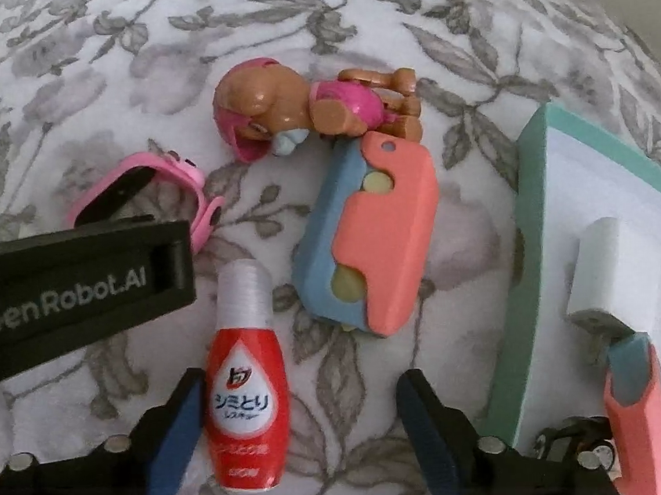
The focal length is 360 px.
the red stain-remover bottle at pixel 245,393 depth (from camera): 101 millimeters
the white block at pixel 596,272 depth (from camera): 103 millimeters
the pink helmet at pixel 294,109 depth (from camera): 112 millimeters
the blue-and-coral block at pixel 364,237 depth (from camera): 111 millimeters
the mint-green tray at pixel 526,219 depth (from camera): 116 millimeters
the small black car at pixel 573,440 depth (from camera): 86 millimeters
